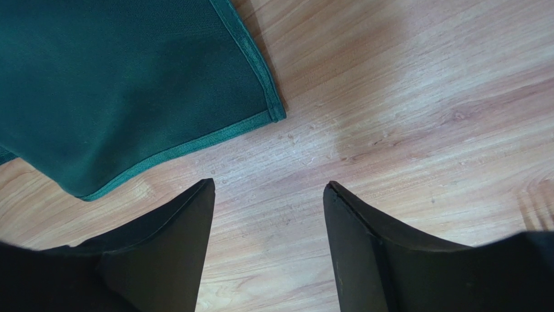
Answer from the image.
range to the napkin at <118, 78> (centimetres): 17.1
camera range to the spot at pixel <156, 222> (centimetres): 9.0
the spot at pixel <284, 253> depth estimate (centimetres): 21.6
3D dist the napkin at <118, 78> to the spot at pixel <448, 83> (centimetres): 17.8
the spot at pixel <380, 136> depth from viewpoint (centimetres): 15.6
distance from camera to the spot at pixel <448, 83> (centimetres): 13.6
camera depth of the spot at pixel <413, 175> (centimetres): 16.3
